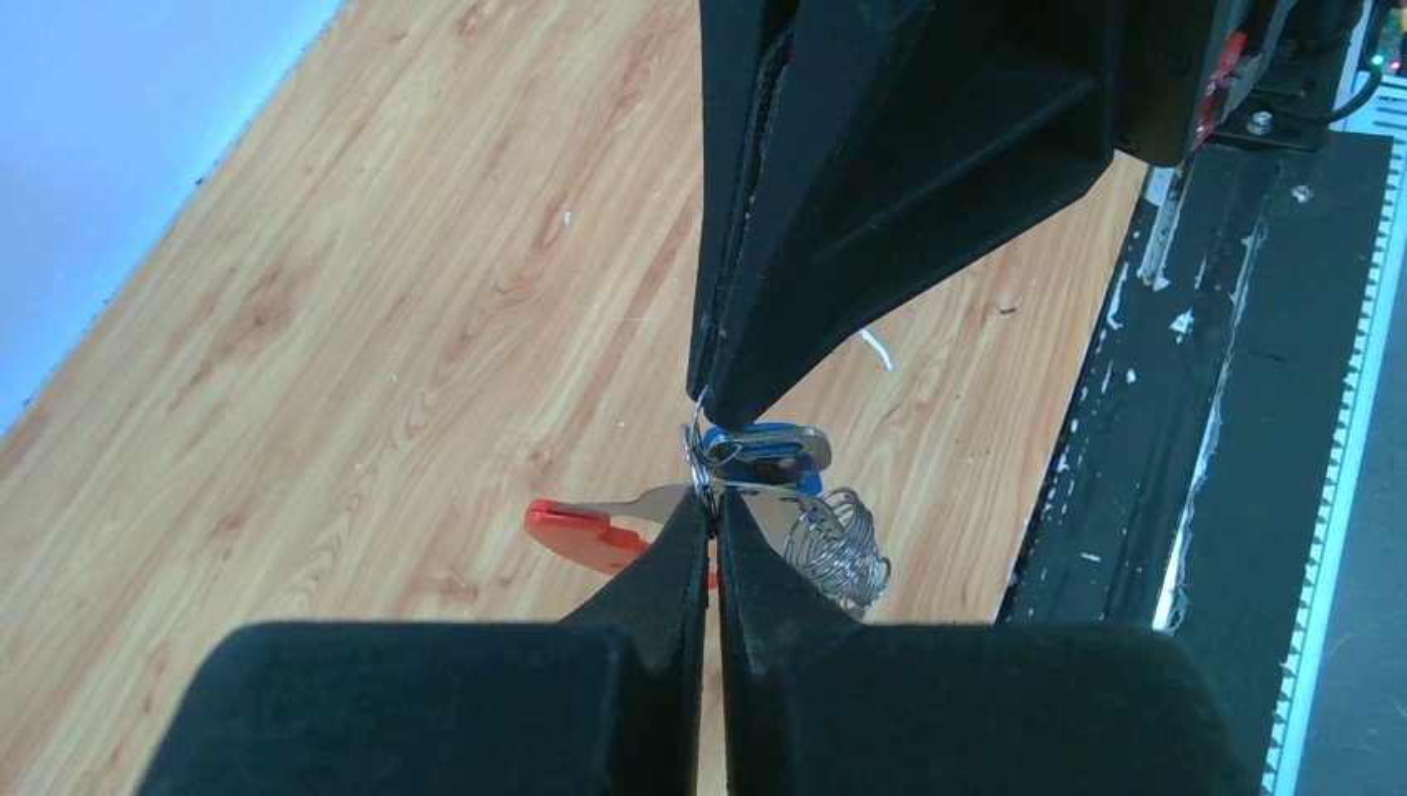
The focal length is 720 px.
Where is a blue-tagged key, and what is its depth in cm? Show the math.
Pixel: (774, 455)
Opposite edges: (761, 483), (771, 424)
Size in pixels = √((771 - 761)² + (483 - 424)²) = 60 px
Real size ≈ 1.3 cm
Depth = focal length × real size / size in pixels = 720 × 1.3 / 60 = 15.6 cm
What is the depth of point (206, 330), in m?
0.548
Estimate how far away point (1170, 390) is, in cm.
38.2
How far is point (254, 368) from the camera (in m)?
0.523
